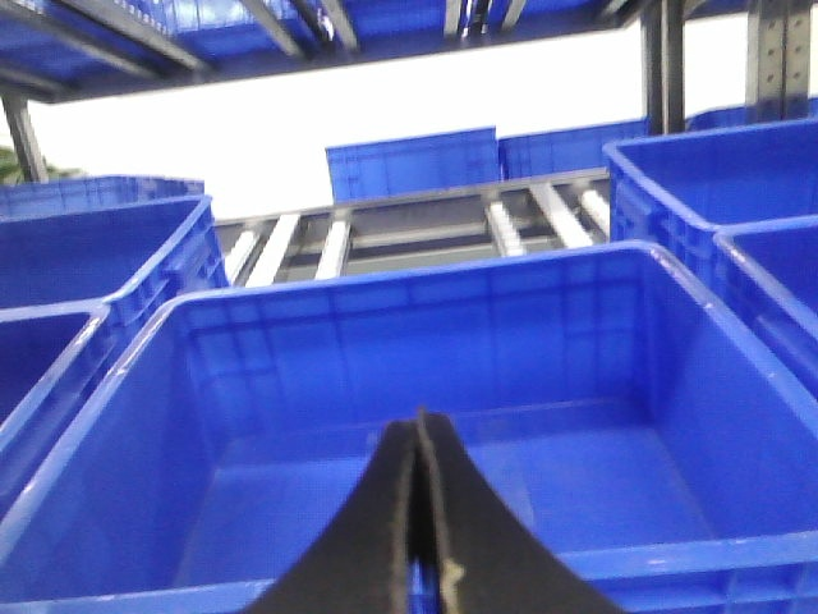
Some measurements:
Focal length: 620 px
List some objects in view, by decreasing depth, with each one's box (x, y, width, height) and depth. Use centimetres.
1. blue plastic bin: [498, 120, 149, 59], 172.8 cm
2. blue plastic bin: [0, 175, 203, 46], 153.6 cm
3. blue plastic bin: [326, 128, 174, 74], 146.6 cm
4. blue plastic bin: [0, 196, 228, 143], 86.6 cm
5. blue plastic bin: [606, 120, 212, 164], 81.8 cm
6. blue plastic bin: [0, 243, 818, 371], 57.0 cm
7. blue plastic bin: [0, 303, 116, 214], 56.8 cm
8. blue plastic bin: [716, 216, 102, 181], 52.0 cm

